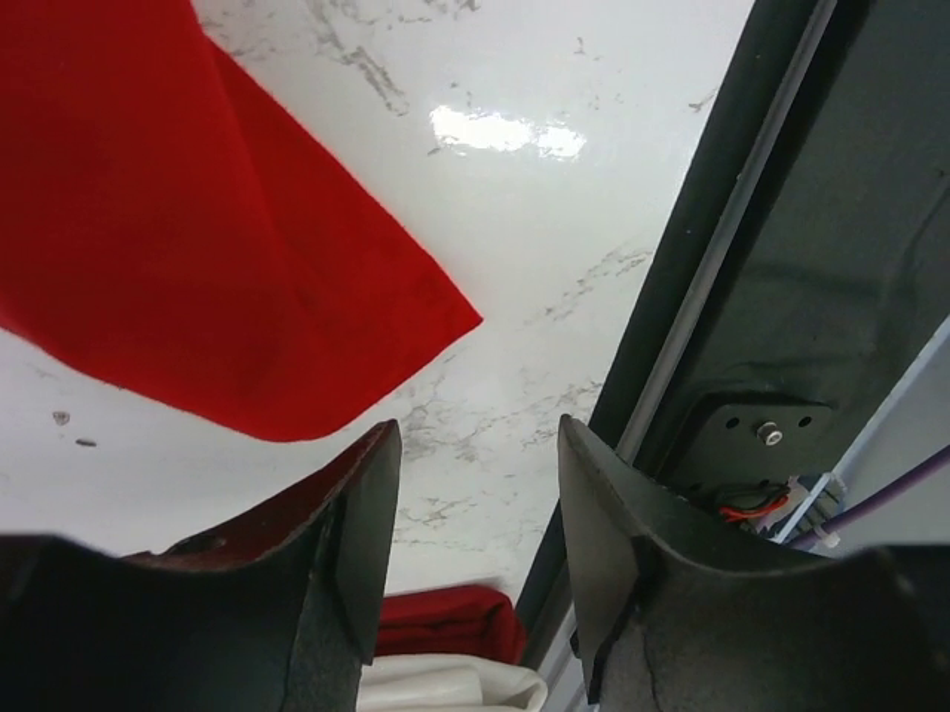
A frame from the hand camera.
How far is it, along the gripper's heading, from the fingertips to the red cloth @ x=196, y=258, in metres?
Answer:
0.035
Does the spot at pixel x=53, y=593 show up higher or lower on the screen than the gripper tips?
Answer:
lower
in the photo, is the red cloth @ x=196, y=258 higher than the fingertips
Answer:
yes
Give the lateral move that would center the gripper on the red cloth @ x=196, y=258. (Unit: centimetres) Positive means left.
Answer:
+7.3
